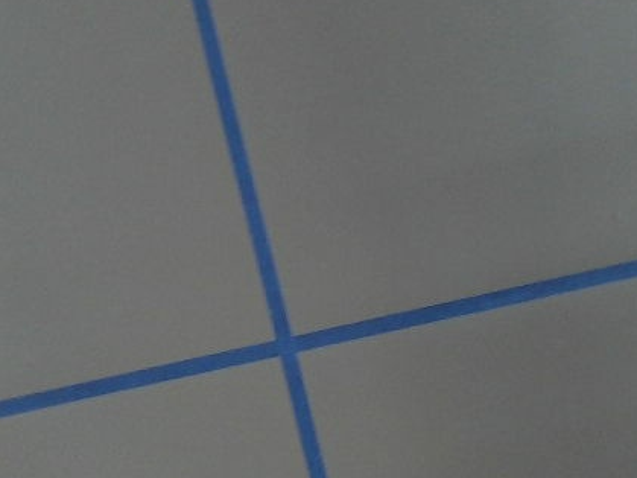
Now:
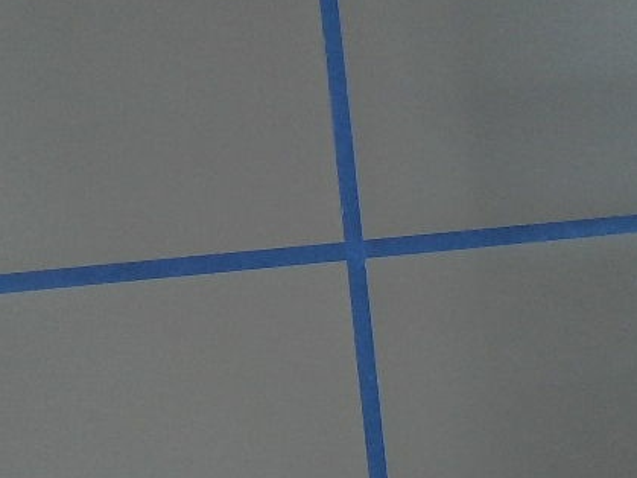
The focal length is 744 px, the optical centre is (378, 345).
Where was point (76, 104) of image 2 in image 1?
[83, 171]
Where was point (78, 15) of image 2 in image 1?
[78, 89]
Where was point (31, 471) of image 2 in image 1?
out of view
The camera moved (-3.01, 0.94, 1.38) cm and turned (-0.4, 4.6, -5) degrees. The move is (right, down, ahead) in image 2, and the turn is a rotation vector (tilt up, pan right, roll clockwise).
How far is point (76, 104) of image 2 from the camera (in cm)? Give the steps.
In image 1: (83, 171)
Lens distortion: small
Without the rotation = (83, 171) rotated by (0.4, -4.6, 5) degrees = (28, 131)
Parallax in x = 28 - 76 = -48 px
Pixels from centre = 28 - 378 = -350 px
Depth = (focal length * move right - pixels from centre * move ahead) / parallax = (744 * (-3.01) - (-350) * 1.38) / (-48) = (-2239.44 - (-483)) / (-48) = -1756.44 / (-48) = 36.6 cm
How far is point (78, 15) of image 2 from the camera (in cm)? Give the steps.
In image 1: (78, 89)
Lens distortion: small
Without the rotation = (78, 89) rotated by (0.4, -4.6, 5) degrees = (30, 45)
Parallax in x = 30 - 78 = -48 px
Pixels from centre = 30 - 378 = -348 px
Depth = (focal length * move right - pixels from centre * move ahead) / parallax = (744 * (-3.01) - (-348) * 1.38) / (-48) = (-2239.44 - (-480.24)) / (-48) = -1759.2 / (-48) = 36.6 cm
